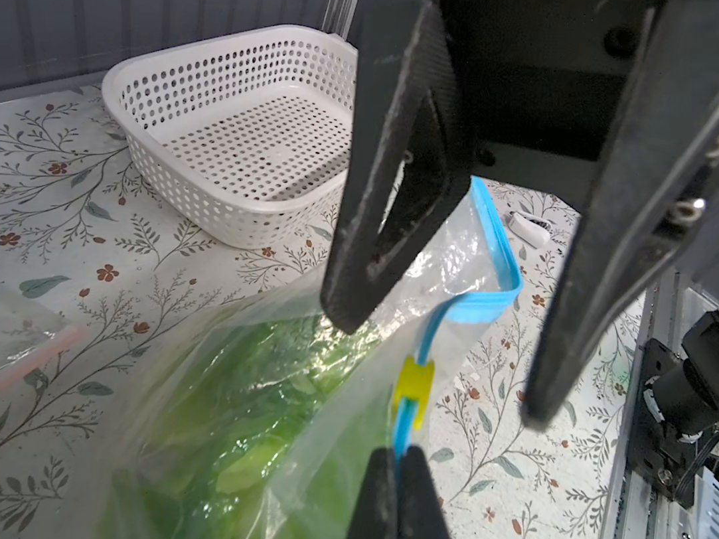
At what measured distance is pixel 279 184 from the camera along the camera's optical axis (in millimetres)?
534

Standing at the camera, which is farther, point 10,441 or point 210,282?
point 210,282

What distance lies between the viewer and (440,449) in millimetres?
407

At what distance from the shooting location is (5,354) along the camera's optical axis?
0.351m

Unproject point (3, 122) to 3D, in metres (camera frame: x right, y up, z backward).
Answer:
(-0.359, 0.143, -0.470)

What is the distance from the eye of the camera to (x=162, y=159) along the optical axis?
39.4 cm

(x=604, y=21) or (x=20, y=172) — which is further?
(x=20, y=172)

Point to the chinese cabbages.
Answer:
[239,441]

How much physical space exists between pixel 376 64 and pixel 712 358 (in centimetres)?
47.8

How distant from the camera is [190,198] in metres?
0.427

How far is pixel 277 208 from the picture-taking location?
398 mm

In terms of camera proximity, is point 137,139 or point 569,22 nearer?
point 569,22

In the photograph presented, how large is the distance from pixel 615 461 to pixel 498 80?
0.468 meters

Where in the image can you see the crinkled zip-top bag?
(445, 274)

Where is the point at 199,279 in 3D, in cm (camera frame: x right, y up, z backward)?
(-14.7, -0.6, -43.4)

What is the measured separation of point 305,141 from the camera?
0.597m

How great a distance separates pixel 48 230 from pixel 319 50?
40.5 cm

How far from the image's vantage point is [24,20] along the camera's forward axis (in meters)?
0.487

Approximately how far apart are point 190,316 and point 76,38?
0.377m
